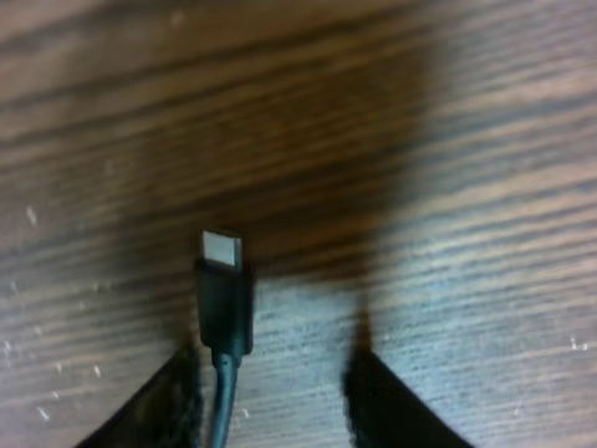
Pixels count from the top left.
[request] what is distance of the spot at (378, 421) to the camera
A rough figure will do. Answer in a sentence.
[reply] Relative to the camera, the spot at (378, 421) sits at a depth of 3 in.
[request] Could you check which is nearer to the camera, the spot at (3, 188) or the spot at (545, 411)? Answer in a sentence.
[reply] Between the spot at (3, 188) and the spot at (545, 411), the lens is nearest to the spot at (3, 188).
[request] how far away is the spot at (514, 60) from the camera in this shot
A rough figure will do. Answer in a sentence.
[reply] Seen from the camera, the spot at (514, 60) lies at a depth of 3 in.
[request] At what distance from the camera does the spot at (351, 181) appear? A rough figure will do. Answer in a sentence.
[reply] Relative to the camera, the spot at (351, 181) sits at a depth of 3 in.
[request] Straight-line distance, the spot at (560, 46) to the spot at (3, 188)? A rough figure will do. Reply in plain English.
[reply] Straight-line distance, the spot at (560, 46) to the spot at (3, 188): 4 in.
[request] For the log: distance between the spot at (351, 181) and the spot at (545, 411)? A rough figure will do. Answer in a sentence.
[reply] Measured point to point, the spot at (351, 181) and the spot at (545, 411) are 3 in apart.
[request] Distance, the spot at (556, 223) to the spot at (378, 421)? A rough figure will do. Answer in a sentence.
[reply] The segment joining the spot at (556, 223) and the spot at (378, 421) has a length of 2 in.
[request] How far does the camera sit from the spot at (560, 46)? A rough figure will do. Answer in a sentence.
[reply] In this image, the depth of the spot at (560, 46) is roughly 3 in.
